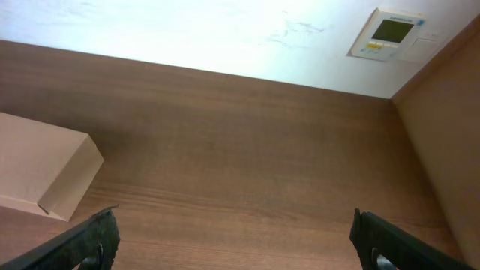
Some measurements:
**Does the container at pixel (37, 169) appear on the right-hand side relative to the gripper?**
No

**How far to go forward till I'm level with the container at pixel (37, 169)?**
24.8cm

